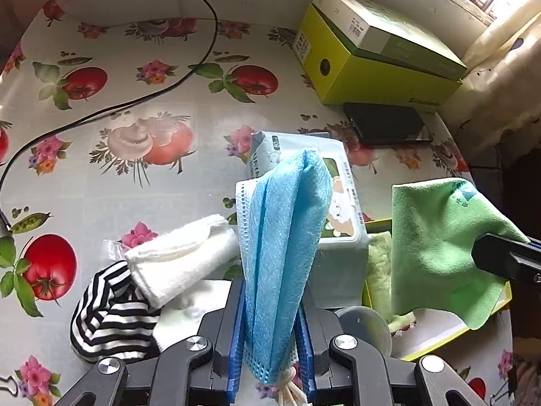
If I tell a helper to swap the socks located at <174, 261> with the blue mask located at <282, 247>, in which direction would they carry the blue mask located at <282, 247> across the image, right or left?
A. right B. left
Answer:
B
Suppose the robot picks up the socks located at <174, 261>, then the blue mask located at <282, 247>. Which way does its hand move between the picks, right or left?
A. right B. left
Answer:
A
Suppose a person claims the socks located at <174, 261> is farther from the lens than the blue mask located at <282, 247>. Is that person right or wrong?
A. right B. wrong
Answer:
A
